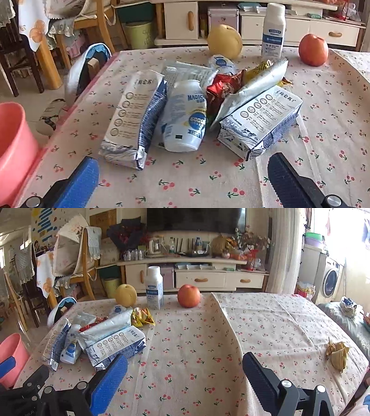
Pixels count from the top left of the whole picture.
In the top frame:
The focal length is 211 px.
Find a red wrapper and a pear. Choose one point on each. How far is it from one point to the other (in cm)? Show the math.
Red wrapper: pixel (222, 88), depth ≈ 27.0 cm
Pear: pixel (225, 40), depth ≈ 43.8 cm
Difference across the image ≈ 11.9 cm
Depth difference = 43.8 − 27.0 = 16.8 cm
Straight-line distance = √(difference across the image² + depth difference²) = √(11.9² + 16.8²) = 20.6 cm
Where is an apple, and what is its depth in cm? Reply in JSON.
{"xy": [313, 50], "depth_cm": 40.7}
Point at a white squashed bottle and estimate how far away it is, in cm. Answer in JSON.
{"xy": [188, 121], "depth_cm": 23.9}
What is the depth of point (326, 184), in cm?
19.5
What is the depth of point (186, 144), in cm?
22.6
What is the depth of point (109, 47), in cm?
140.5
